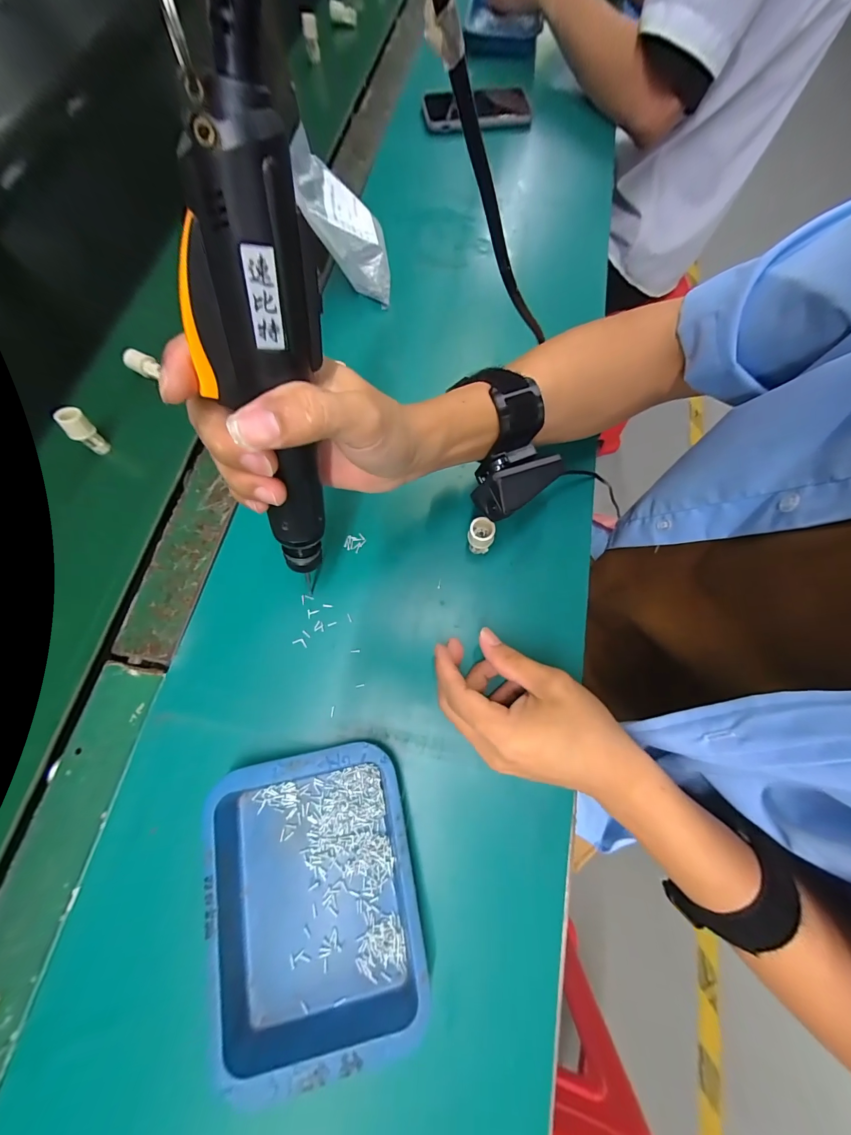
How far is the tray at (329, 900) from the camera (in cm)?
22.8
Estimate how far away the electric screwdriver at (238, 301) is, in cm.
17.8
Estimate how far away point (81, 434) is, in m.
0.322
